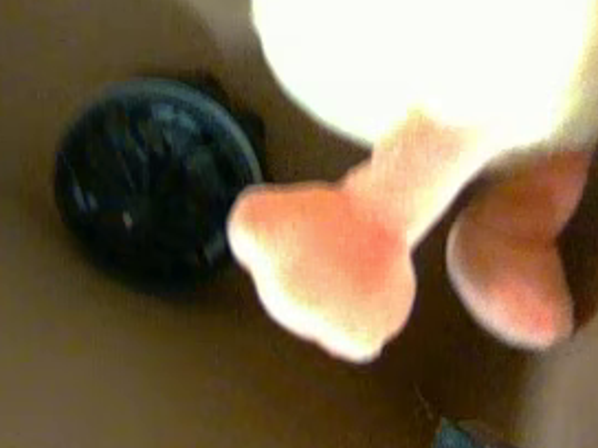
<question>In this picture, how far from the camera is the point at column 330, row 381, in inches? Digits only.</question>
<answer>7.5</answer>
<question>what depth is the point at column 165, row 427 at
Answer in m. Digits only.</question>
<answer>0.148</answer>
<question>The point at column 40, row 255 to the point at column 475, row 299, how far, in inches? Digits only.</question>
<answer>4.1</answer>
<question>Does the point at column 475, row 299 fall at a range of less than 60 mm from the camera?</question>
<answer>No</answer>
